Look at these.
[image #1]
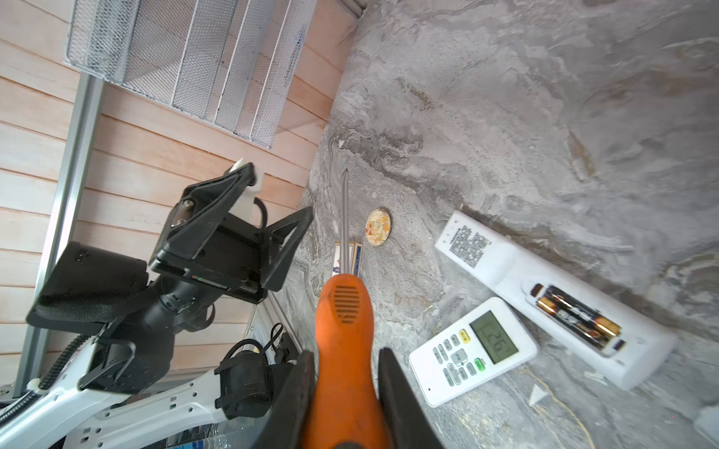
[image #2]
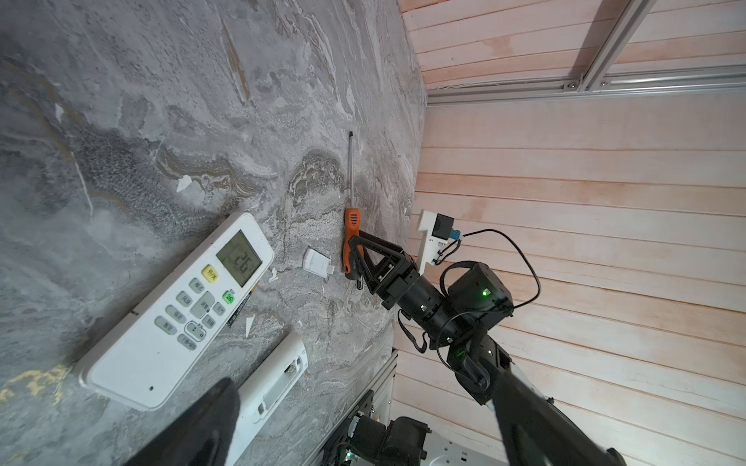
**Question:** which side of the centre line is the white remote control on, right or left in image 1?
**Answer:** right

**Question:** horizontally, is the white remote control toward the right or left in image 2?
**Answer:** left

